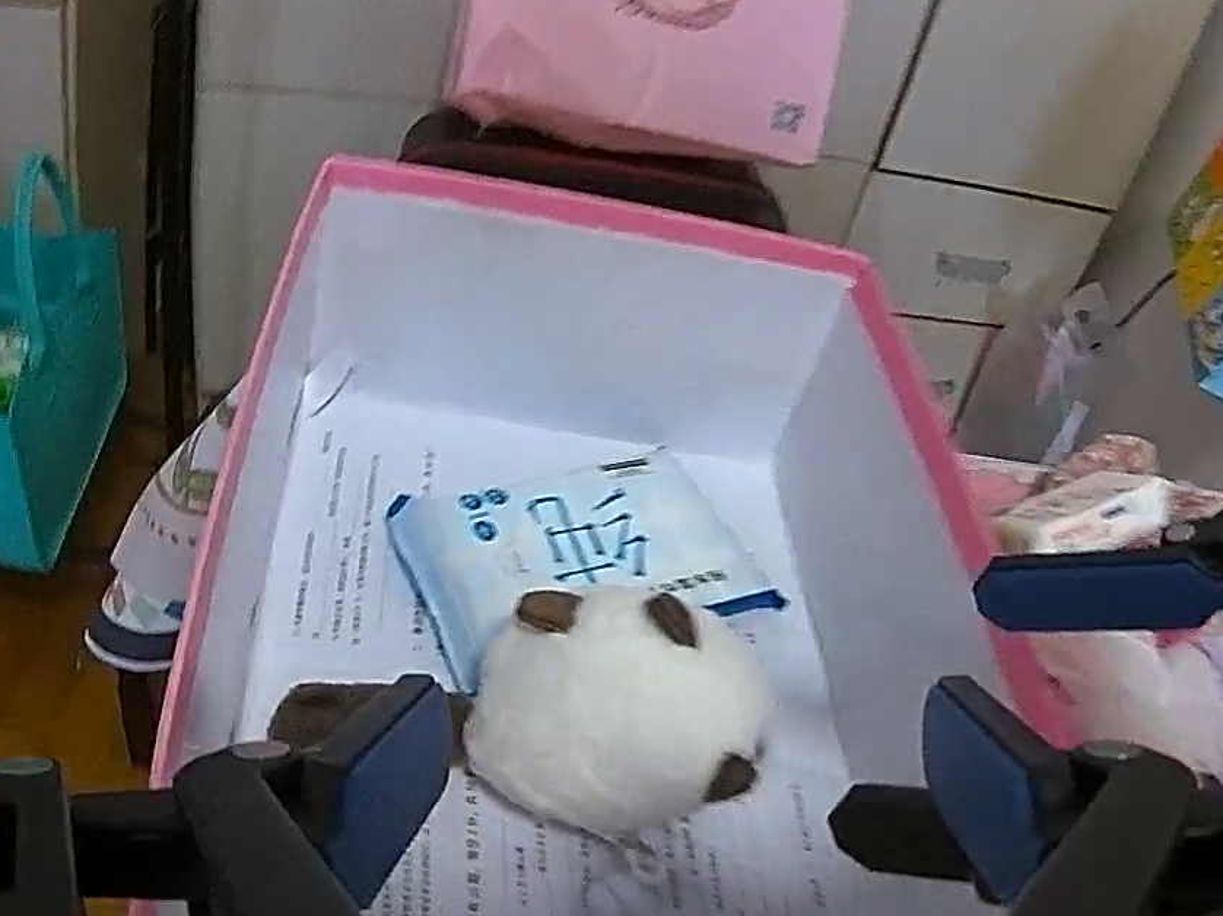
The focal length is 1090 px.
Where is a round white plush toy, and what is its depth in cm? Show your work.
Pixel: (626, 711)
Opposite edges: (481, 677), (762, 746)
Apparent size = √((762 - 481)² + (746 - 677)²) = 289 px
Actual size ≈ 8.0 cm
Depth = focal length × actual size / apparent size = 1090 × 8.0 / 289 = 30.2 cm
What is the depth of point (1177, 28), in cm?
108.5
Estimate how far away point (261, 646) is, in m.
0.33
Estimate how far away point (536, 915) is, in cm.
28.8
